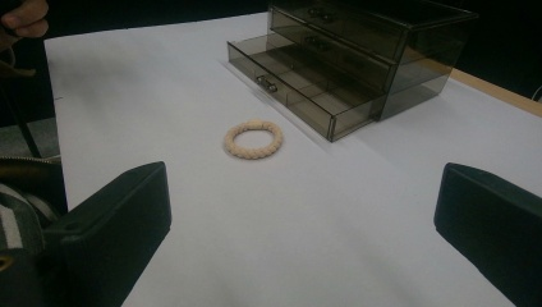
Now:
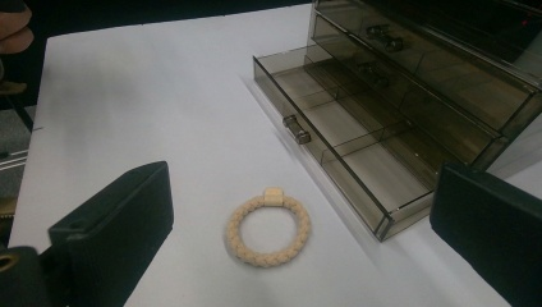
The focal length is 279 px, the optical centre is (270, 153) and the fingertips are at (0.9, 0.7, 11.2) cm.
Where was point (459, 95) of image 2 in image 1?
[368, 42]
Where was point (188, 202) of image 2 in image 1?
[192, 132]
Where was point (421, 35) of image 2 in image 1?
[342, 9]
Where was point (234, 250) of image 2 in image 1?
[232, 150]
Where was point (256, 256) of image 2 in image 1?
[248, 151]
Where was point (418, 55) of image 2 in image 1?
[342, 22]
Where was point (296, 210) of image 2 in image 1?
[272, 128]
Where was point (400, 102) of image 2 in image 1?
[336, 58]
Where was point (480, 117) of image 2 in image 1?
[381, 54]
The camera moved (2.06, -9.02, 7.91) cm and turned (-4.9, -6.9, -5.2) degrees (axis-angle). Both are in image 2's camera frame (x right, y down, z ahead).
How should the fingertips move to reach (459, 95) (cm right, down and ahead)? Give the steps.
Match in image 1: (368, 42)
Lens distortion: small
With the camera's turn undone = (368, 42) rotated by (4.9, 6.9, 5.2) degrees = (424, 18)
Parallax in y = 18 − 95 = -77 px
Pixels from centre = 18 − 153 = -135 px
Depth = (focal length × move down − pixels from centre × move ahead) / parallax = (279 × (-9.02) − (-135) × 7.91) / (-77) = (-2516.58 − (-1067.85)) / (-77) = -1448.73 / (-77) = 18.8 cm
Right of the camera ≈ 12.9 cm
Down from the camera ≈ -4.0 cm
Offset = (right, down, depth) − fingertips = (12.9, -4.0, 18.8) − (0.9, 0.7, 11.2) = (12.0, -4.7, 7.6) cm
Between the fingers? no
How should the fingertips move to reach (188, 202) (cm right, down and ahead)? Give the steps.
Match in image 1: (192, 132)
Lens distortion: small
With the camera's turn undone = (192, 132) rotated by (4.9, 6.9, 5.2) degrees = (230, 103)
Parallax in y = 103 − 202 = -99 px
Pixels from centre = 103 − 153 = -50 px
Depth = (focal length × move down − pixels from centre × move ahead) / parallax = (279 × (-9.02) − (-50) × 7.91) / (-99) = (-2516.58 − (-395.5)) / (-99) = -2121.08 / (-99) = 21.4 cm
Right of the camera = (x − centre x) × depth / focal length = (188 − 270) × 21.4 / 279 = -6.3 cm
Down from the camera = (y − centre y) × depth / focal length = (202 − 153) × 21.4 / 279 = 3.8 cm
Offset = (right, down, depth) − fingertips = (-6.3, 3.8, 21.4) − (0.9, 0.7, 11.2) = (-7.2, 3.1, 10.2) cm
Between the fingers? no
